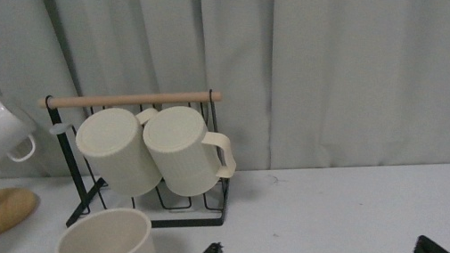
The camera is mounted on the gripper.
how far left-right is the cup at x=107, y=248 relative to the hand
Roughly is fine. Looks like 20 centimeters left.
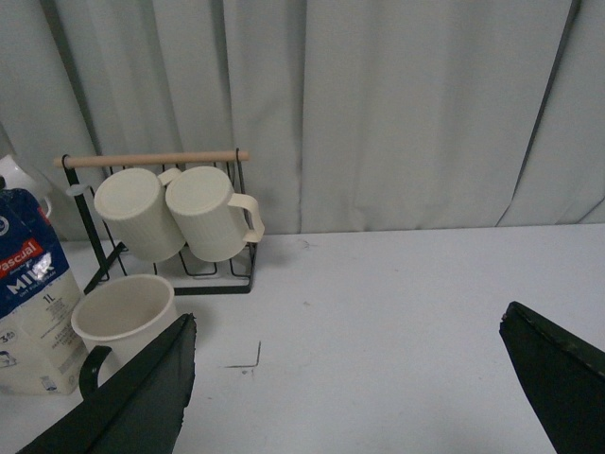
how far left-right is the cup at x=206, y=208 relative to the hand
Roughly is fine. Looks like 11 centimeters left.
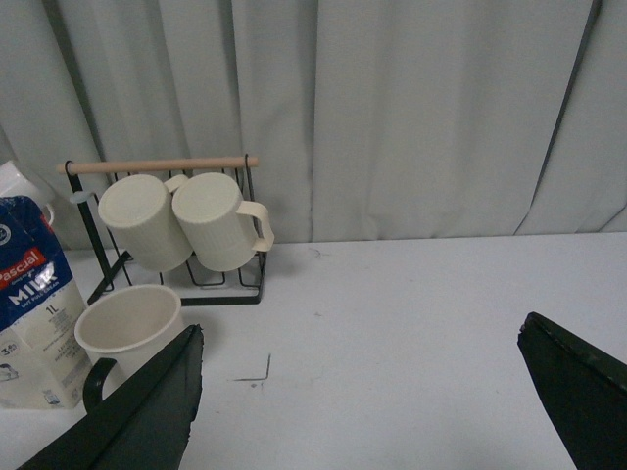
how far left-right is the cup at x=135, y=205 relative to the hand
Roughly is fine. Looks like 20 centimeters left.
